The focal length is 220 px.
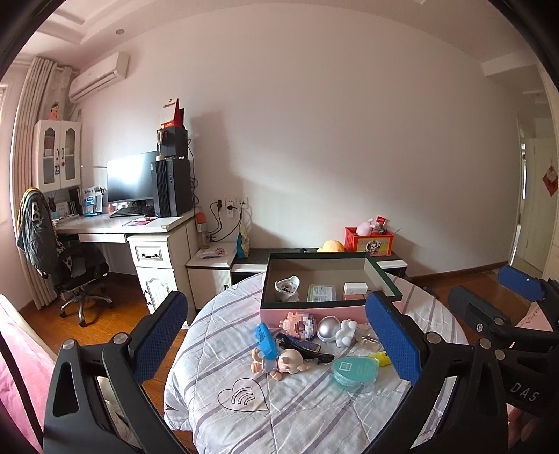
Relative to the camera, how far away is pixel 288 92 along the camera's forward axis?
1.35 metres

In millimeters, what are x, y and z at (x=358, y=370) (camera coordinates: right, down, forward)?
(115, 193, 236)

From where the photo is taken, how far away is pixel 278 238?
63.65 inches

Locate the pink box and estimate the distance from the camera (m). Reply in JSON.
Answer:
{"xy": [311, 309], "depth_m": 0.363}

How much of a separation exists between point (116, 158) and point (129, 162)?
0.36m

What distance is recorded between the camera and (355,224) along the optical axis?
158.1 centimetres

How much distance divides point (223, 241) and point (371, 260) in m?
1.25

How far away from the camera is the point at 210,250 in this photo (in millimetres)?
1466

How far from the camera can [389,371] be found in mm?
245

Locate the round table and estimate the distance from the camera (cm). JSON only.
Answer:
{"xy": [224, 370], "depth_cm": 27.1}

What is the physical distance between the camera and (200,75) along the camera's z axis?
1.31m

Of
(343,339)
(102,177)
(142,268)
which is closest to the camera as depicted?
(343,339)

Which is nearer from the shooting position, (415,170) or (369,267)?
(369,267)

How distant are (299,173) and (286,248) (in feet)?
1.85

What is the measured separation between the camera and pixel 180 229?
1231 millimetres

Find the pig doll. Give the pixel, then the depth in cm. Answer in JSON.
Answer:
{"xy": [281, 361], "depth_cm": 26.1}

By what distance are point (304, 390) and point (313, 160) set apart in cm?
145.2

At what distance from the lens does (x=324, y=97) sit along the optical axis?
135.3cm

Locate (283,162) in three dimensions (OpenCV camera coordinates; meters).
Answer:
(0.059, -0.481, 1.481)

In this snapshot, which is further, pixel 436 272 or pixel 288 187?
pixel 436 272
